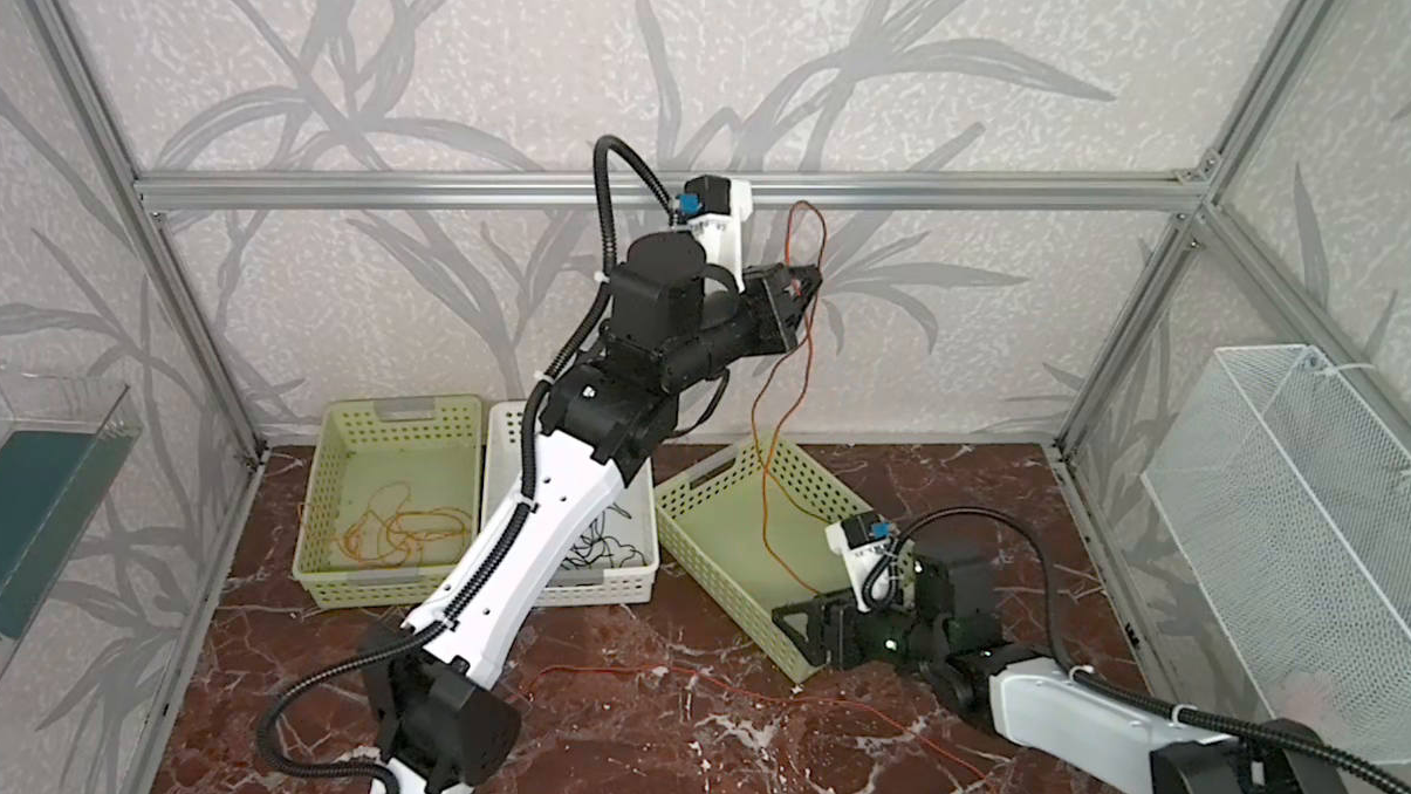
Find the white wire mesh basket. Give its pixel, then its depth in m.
(1386, 625), 0.625 m
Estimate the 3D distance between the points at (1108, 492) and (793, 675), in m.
0.577
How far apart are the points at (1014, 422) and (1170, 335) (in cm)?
23.8
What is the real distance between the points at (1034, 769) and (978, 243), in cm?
61.8
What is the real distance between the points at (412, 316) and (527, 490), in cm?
61.2
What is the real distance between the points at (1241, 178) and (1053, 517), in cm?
44.0
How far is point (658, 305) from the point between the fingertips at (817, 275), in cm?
22.8
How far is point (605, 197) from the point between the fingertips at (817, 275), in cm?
24.4
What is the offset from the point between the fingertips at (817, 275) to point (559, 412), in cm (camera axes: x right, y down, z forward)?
-21.6, 13.5, -12.9
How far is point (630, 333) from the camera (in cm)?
61.7
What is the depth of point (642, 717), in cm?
96.6
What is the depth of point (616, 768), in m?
0.930
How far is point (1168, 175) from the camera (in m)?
0.970
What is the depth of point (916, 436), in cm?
128.5
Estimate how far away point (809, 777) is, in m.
0.921
